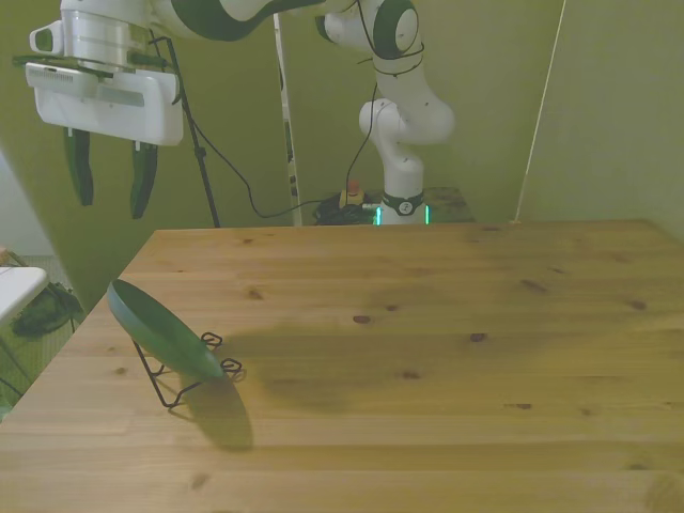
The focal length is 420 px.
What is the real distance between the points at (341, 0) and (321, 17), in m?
0.13
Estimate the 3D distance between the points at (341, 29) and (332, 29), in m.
0.03
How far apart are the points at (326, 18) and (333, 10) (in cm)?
3.3
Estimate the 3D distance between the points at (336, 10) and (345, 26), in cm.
3.2
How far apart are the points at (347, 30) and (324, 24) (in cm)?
6.2
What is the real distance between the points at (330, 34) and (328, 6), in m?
0.13
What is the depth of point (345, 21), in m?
0.78
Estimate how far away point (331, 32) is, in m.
0.82
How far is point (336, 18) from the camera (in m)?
0.79
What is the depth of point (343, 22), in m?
0.78
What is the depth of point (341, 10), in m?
0.76
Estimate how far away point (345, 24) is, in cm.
78.1
